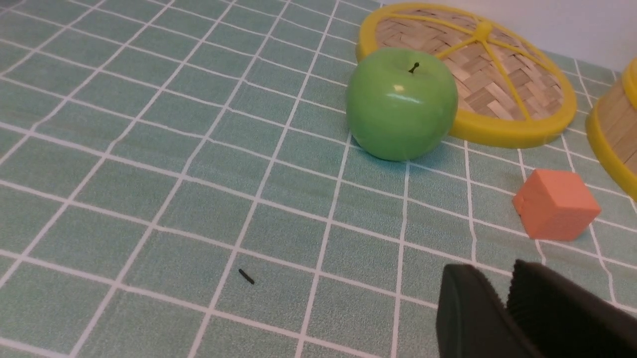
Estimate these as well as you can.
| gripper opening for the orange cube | 4.9 cm. |
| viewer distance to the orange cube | 29.2 cm. |
